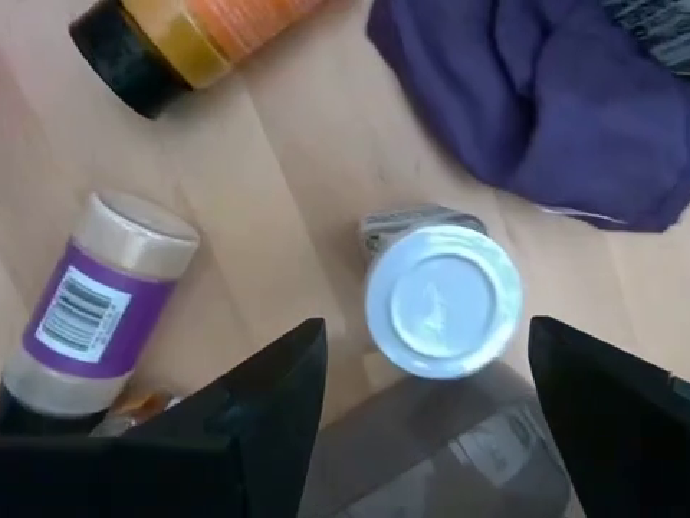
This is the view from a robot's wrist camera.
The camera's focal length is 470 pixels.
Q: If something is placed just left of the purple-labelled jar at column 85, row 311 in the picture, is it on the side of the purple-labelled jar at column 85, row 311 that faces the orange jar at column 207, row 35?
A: No.
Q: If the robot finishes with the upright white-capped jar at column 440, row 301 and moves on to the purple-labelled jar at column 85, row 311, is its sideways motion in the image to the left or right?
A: Left.
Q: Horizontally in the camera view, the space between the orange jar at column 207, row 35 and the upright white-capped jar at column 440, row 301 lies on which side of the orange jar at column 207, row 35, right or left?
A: Right.
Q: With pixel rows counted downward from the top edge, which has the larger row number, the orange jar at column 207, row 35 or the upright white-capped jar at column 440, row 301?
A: The upright white-capped jar.
